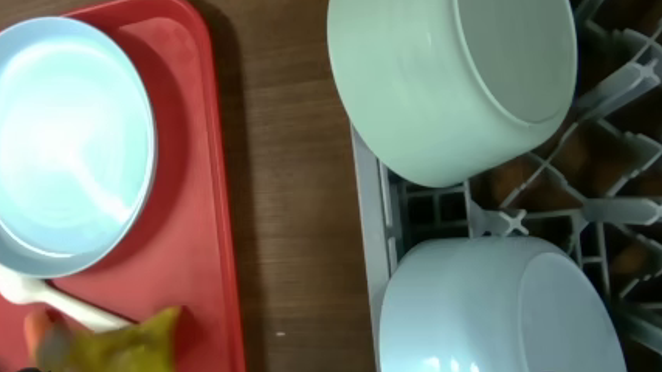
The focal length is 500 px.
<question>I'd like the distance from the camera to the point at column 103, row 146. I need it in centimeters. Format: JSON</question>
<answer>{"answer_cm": 34.8}</answer>
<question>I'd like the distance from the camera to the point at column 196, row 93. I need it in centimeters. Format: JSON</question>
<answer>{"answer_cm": 33.8}</answer>
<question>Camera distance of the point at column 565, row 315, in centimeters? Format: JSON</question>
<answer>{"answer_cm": 19.9}</answer>
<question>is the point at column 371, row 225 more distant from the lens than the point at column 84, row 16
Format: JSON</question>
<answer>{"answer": false}</answer>
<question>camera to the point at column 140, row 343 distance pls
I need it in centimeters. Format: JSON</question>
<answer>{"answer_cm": 30.8}</answer>
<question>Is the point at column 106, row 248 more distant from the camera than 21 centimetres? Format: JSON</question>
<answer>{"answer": true}</answer>
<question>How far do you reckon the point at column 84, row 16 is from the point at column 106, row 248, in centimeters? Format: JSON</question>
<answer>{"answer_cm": 16.6}</answer>
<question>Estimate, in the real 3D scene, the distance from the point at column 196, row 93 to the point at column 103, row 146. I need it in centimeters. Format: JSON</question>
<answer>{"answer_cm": 7.9}</answer>
